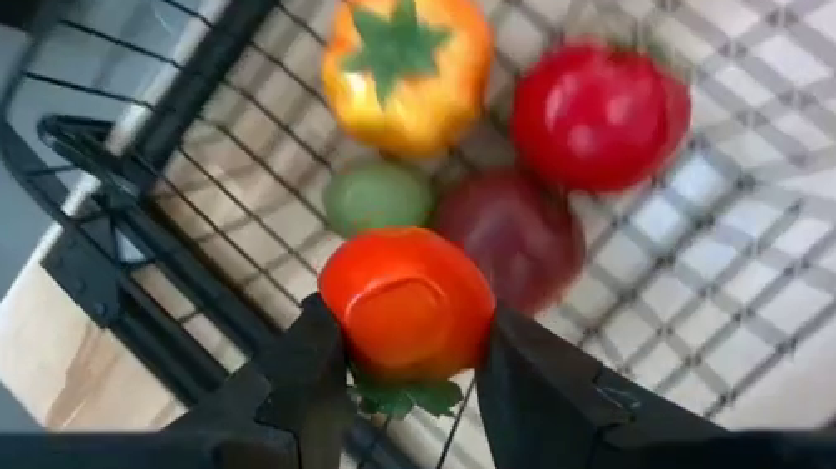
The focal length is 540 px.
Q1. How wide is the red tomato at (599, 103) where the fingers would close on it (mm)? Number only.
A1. 66

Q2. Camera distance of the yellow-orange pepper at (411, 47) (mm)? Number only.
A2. 218

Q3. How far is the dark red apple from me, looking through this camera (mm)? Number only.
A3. 222

